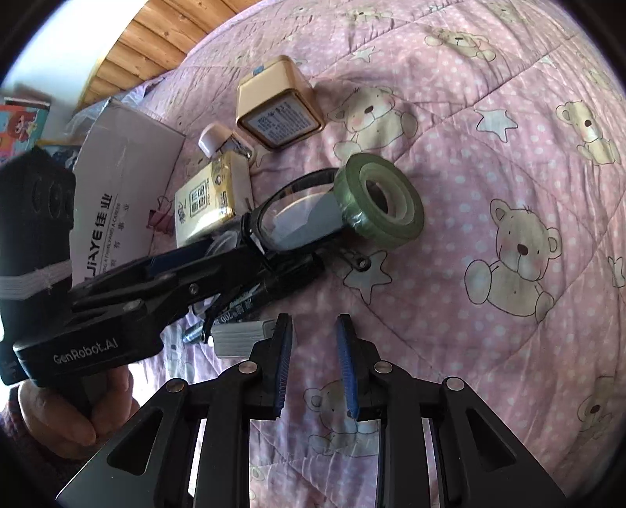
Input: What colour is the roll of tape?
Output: Green
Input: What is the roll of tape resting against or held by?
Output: The roll of tape is between the jaws of a black hand-held gripper, above the quilt.
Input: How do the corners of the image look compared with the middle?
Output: The corners are dark, while the middle is brighter.
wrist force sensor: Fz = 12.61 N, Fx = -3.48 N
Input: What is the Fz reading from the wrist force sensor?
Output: 12.61 N
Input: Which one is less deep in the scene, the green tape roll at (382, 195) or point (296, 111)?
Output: green tape roll at (382, 195)
